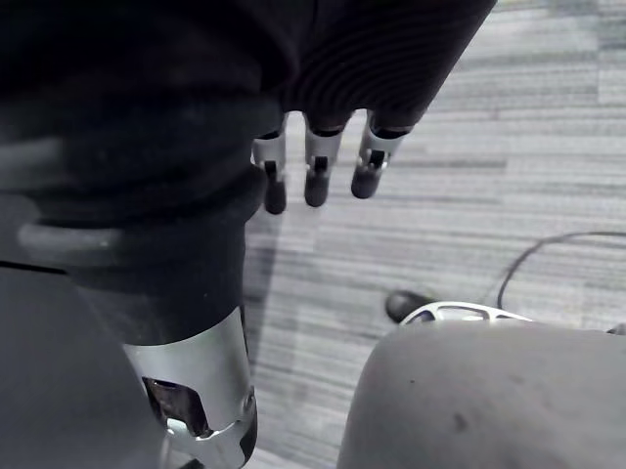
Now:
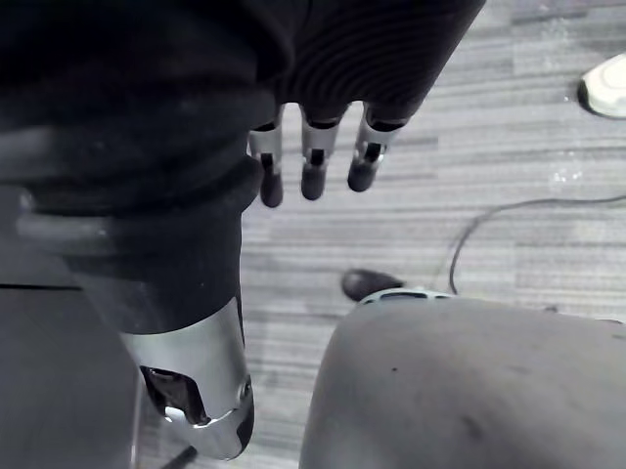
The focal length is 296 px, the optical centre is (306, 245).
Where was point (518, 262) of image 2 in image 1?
[586, 304]
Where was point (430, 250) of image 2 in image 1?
[487, 280]
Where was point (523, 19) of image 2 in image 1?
[612, 45]
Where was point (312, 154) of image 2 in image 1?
moved
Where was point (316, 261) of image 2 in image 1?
[360, 277]
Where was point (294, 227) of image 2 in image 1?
[341, 239]
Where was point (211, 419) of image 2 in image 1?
on the gripper
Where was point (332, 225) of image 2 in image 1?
[381, 242]
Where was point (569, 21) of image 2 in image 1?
out of view
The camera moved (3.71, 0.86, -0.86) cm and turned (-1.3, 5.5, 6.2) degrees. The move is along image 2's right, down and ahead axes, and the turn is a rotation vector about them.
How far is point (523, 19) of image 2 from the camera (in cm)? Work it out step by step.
Match in image 1: (612, 45)
Lens distortion: too large to triangulate
Depth: about 57.1 cm
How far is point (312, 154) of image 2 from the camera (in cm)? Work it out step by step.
Match in image 1: it moved, so can't triangulate
Depth: about 15.3 cm
